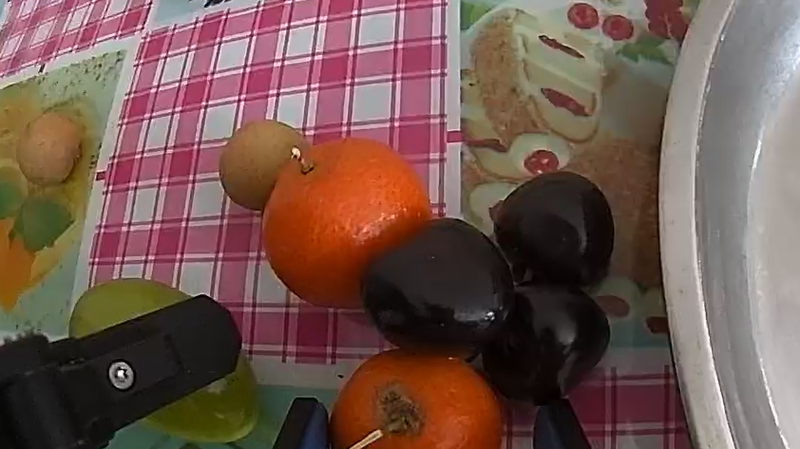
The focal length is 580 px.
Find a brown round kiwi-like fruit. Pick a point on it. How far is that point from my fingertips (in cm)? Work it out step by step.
Where the fingertips would meet: pixel (430, 425), depth ≈ 12.9 cm
Brown round kiwi-like fruit: pixel (257, 150), depth ≈ 14.7 cm
Forward = object depth - fingertip depth = 14.7 - 12.9 = 1.8 cm
Right of the fingertips ≈ -4.6 cm
Down from the fingertips ≈ -6.7 cm
Distance = √(forward² + right² + down²) = √(1.8² + (-4.6)² + (-6.7)²) = 8.3 cm
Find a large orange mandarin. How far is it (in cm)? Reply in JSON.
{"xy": [436, 411], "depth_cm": 11.2}
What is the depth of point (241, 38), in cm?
18.6
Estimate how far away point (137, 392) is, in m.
0.097
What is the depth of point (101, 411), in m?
0.088
